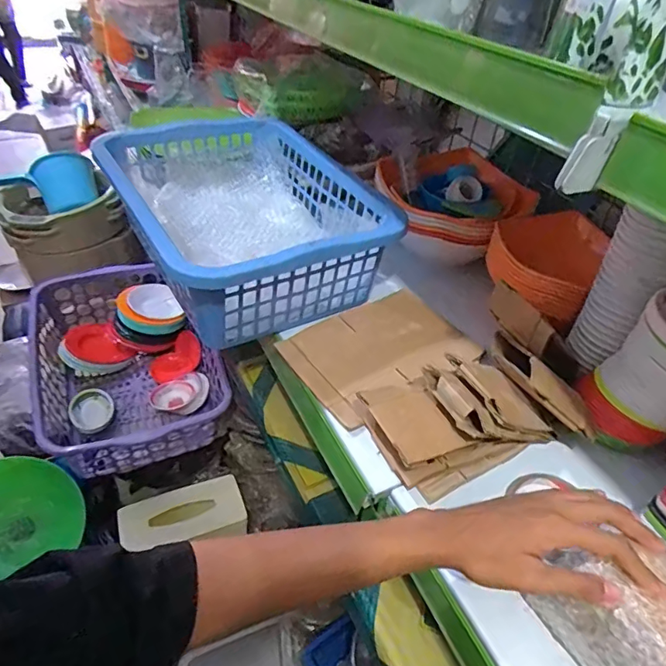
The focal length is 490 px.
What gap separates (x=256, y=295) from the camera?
22.80 inches

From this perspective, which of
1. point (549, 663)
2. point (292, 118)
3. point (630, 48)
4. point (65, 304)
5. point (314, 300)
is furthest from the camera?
point (65, 304)

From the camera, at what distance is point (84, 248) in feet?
3.84

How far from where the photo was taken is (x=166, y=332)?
1.07 meters

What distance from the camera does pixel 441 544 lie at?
14.85 inches

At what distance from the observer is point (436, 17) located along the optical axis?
1.402 feet

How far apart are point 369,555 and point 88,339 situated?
888 millimetres

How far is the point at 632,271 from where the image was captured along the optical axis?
526 mm

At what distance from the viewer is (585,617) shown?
14.37 inches

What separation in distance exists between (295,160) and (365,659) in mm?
821

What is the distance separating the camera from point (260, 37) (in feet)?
3.69

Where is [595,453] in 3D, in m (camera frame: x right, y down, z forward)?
(0.295, 0.136, 0.556)

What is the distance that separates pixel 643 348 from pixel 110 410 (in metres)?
0.89

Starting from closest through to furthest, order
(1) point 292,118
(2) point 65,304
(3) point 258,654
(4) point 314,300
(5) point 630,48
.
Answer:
(5) point 630,48
(4) point 314,300
(1) point 292,118
(3) point 258,654
(2) point 65,304

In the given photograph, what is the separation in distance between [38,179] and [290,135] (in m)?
0.63

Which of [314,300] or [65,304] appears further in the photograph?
[65,304]

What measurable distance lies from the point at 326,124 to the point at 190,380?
0.56 m

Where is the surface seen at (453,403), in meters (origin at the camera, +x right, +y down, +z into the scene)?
(0.119, 0.070, 0.486)

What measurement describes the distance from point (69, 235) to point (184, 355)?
40.2 cm

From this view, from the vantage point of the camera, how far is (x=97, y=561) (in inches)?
12.94

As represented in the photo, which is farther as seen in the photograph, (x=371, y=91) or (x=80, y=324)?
(x=80, y=324)

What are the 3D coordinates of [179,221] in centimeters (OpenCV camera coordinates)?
(-21.4, -15.5, 68.7)

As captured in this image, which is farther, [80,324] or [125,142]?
[80,324]
